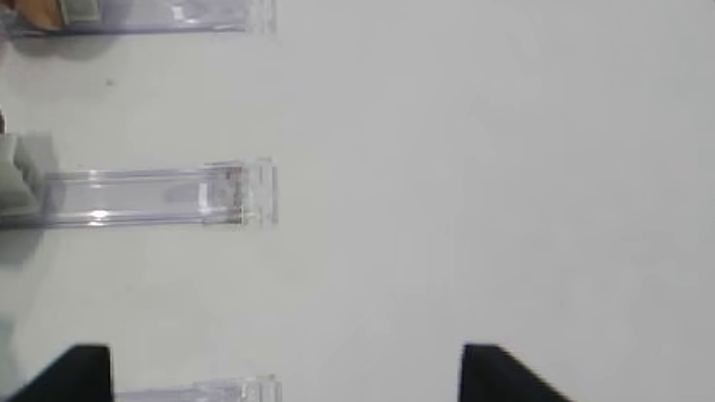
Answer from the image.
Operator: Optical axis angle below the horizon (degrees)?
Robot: 51 deg
